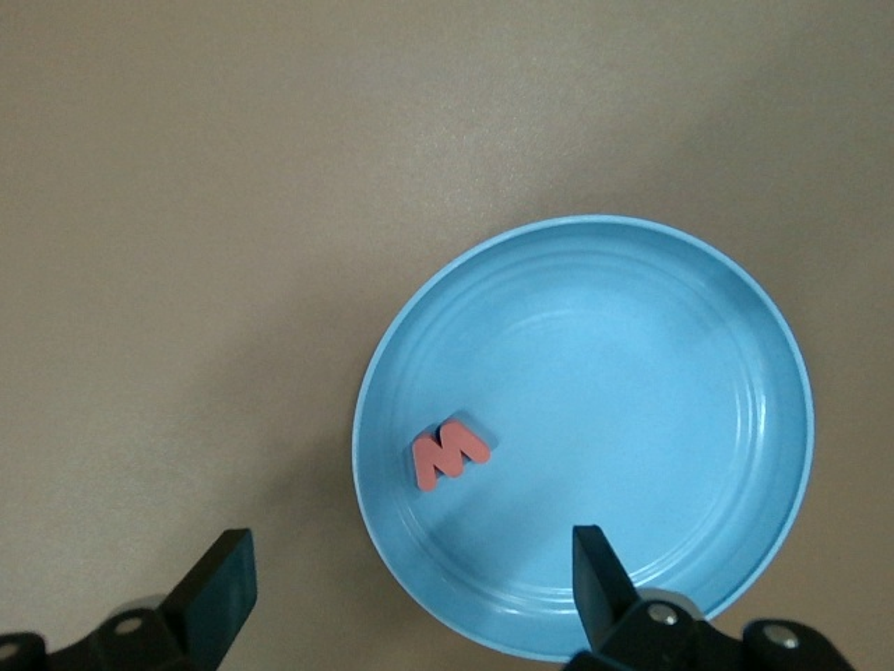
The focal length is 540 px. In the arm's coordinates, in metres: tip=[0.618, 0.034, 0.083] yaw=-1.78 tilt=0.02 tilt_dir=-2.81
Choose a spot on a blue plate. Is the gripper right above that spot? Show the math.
Blue plate: pixel (625, 369)
Going straight down, the gripper lands at: (422, 448)
Error right in the image ~ 0.092 m
Error up in the image ~ 0.033 m
Image right, in the arm's axes = (cos(yaw), sin(yaw)) = (cos(-1.78), sin(-1.78)) = (-0.208, -0.978)
Image up, in the arm's axes = (-sin(yaw), cos(yaw)) = (0.978, -0.208)
Move = error right * image right + error up * image up = 0.092 * (-0.208, -0.978) + 0.033 * (0.978, -0.208) = (0.013, -0.097) m
New position = tip + move = (0.618, 0.034) + (0.013, -0.097) = (0.631, -0.063) m
Distance to move = sqrt(0.013**2 + (-0.097)**2) = 0.098 m
Lined up (within 0.02 m)? 0.098 >= 0.02, so no
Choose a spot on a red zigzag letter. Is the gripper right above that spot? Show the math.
Red zigzag letter: pixel (457, 441)
Going straight down, the gripper lands at: (422, 448)
Error right in the image ~ 0.016 m
Error up in the image ~ 0.003 m
Image right, in the arm's axes = (cos(yaw), sin(yaw)) = (cos(-1.78), sin(-1.78)) = (-0.208, -0.978)
Image up, in the arm's axes = (-sin(yaw), cos(yaw)) = (0.978, -0.208)
Move = error right * image right + error up * image up = 0.016 * (-0.208, -0.978) + 0.003 * (0.978, -0.208) = (0.000, -0.016) m
New position = tip + move = (0.618, 0.034) + (0.000, -0.016) = (0.618, 0.018) m
Distance to move = sqrt(0.000**2 + (-0.016)**2) = 0.016 m
Lined up (within 0.02 m)? 0.016 < 0.02, so yes
